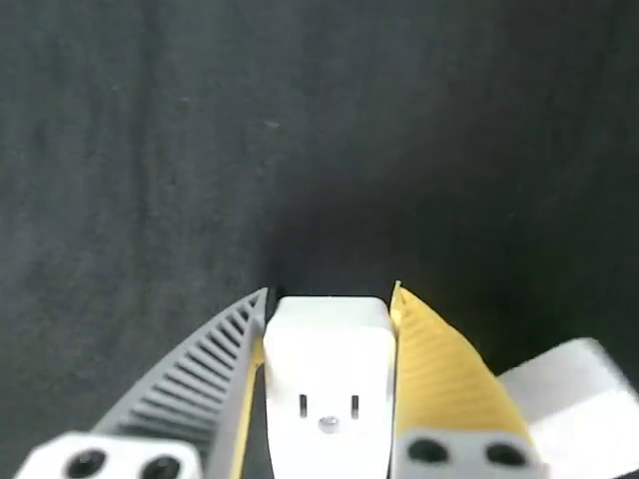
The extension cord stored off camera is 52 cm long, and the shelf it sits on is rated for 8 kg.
In this picture, how far from the camera is pixel (x=37, y=435)? Round it. Tell me briefly.
Answer: Estimated at 12 centimeters.
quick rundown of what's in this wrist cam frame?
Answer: Two gripper fingers, ribbed grey on the left and yellow on the right, are closed around a white piece with two slots and a small round detail, like a power outlet. The background is a dark, slightly scuffed surface. Another plain white object is partly visible at the lower right.
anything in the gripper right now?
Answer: A white outlet-like piece with two slots
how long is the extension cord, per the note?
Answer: The extension cord is 52 cm long.
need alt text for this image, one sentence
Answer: A robot gripper holds a white, outlet-like piece with two slots over a dark surface.
